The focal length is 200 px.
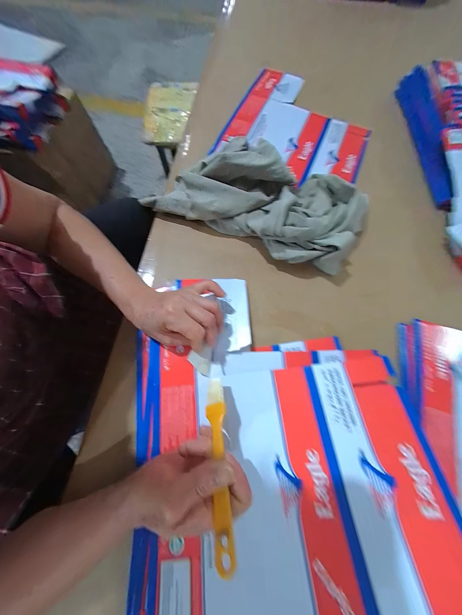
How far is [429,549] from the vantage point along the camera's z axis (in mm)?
170

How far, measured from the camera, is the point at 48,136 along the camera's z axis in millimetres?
842

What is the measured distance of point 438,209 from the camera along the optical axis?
14.47 inches

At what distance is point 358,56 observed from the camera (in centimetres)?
77.5

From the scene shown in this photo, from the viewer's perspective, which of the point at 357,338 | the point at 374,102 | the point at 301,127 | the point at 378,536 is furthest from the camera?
the point at 374,102

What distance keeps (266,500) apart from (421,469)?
15.5 cm

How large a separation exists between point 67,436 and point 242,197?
51.9cm

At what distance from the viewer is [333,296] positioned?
319 millimetres

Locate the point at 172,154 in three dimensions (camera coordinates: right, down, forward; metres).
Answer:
(-0.203, -0.537, 0.695)

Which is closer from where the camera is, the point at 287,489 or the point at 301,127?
the point at 287,489

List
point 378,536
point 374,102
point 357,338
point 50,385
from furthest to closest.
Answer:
point 374,102 > point 50,385 > point 357,338 > point 378,536

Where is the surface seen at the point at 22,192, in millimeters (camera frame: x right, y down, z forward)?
(-259, -143, 247)

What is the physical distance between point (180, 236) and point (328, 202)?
0.265 metres

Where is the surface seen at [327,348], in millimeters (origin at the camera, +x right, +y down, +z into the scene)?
(140, 59, 289)

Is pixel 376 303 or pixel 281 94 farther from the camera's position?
pixel 281 94

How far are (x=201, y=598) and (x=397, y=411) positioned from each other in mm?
263

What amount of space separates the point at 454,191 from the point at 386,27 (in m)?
0.836

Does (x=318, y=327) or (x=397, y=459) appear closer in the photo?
(x=397, y=459)

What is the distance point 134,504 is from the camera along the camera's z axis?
16.8 centimetres

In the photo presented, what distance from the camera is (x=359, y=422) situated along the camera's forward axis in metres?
0.220

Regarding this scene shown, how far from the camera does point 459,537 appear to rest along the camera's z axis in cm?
17.0

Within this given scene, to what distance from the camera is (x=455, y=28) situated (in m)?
0.669

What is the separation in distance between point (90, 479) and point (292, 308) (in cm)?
33.8
